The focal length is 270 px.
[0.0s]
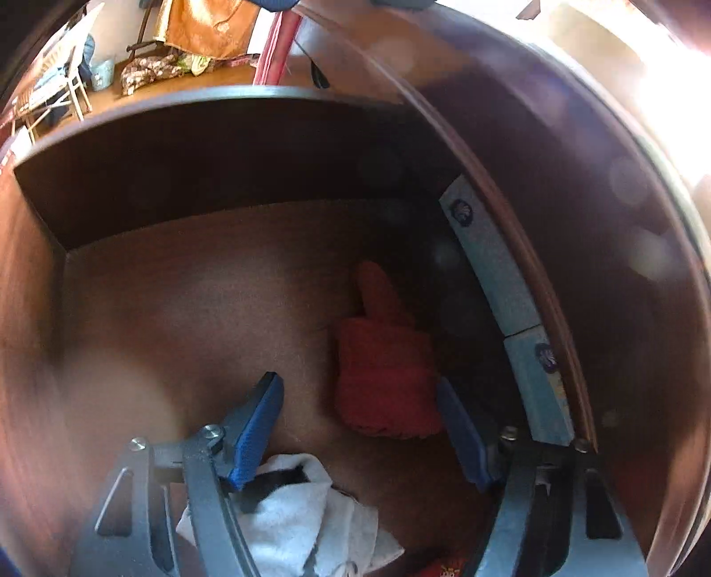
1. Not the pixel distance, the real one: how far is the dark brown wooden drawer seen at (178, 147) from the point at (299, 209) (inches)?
3.0 in
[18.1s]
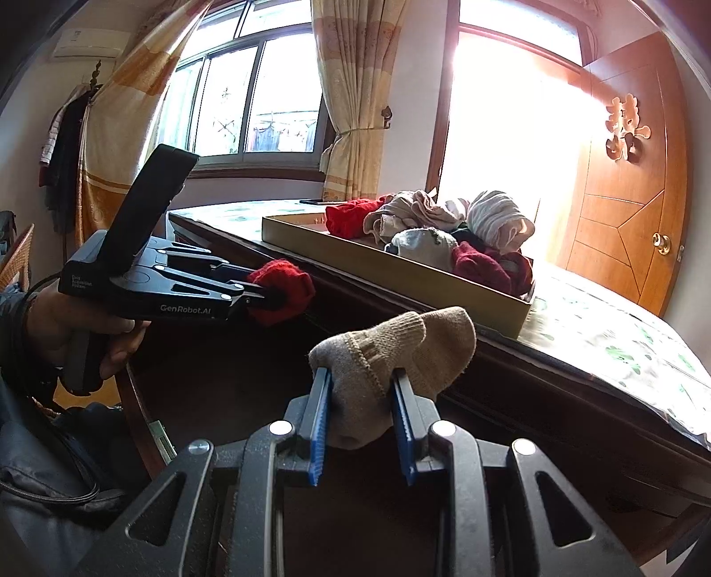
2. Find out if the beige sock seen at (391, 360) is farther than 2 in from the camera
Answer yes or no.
Yes
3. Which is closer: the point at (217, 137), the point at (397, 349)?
The point at (397, 349)
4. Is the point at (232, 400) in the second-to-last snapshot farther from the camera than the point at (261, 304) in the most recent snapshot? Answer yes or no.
No
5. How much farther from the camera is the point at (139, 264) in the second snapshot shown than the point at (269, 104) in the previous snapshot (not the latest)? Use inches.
2.6 in
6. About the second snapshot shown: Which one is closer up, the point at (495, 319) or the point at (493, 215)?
The point at (495, 319)
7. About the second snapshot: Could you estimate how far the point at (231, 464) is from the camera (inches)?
2.5 in
